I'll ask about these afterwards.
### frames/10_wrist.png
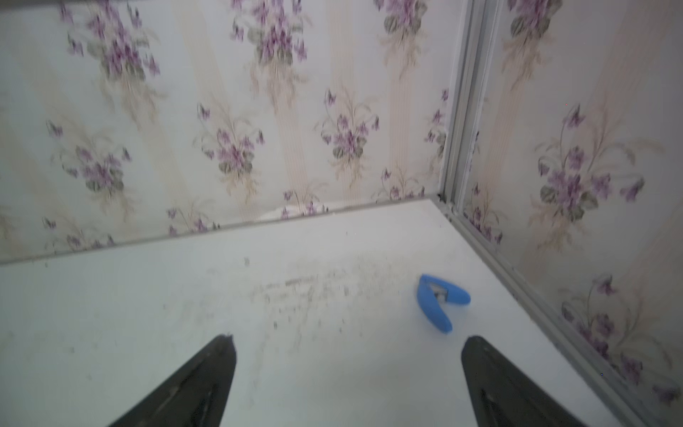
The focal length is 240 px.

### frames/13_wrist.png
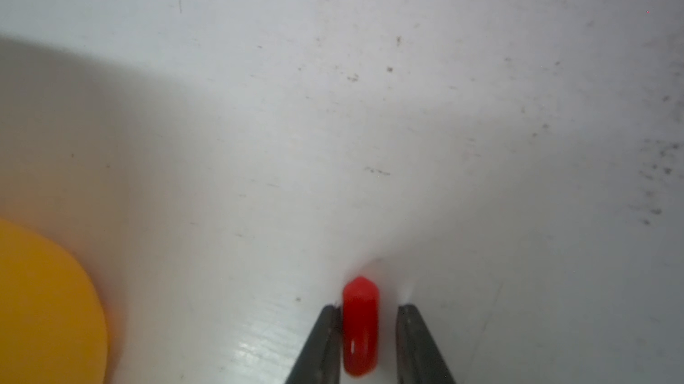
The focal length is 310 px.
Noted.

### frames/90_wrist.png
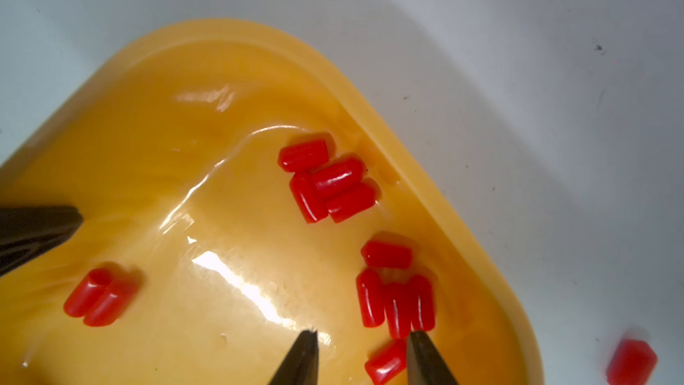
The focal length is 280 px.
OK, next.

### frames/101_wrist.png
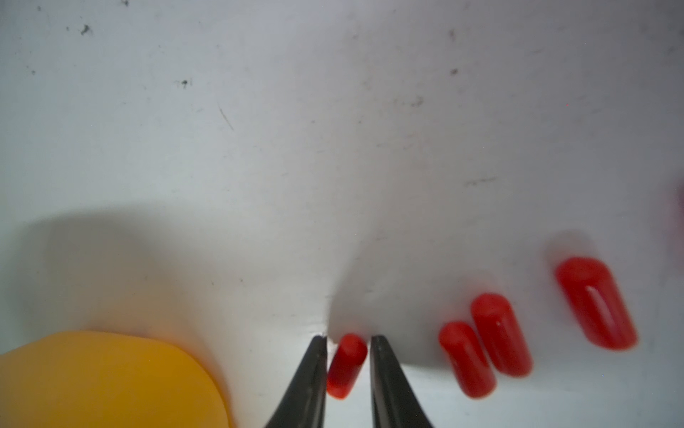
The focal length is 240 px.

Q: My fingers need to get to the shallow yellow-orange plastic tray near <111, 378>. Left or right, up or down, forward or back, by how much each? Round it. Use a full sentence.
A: The three-part move needed to put the fingertips on the shallow yellow-orange plastic tray near <111, 378> is 9 centimeters to the left, 1 centimeter down and 1 centimeter back.
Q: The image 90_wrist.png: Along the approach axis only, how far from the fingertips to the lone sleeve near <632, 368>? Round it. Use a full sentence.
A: The forward distance from the fingertips along the gripper's pointing direction to the lone sleeve near <632, 368> is 2 centimeters.
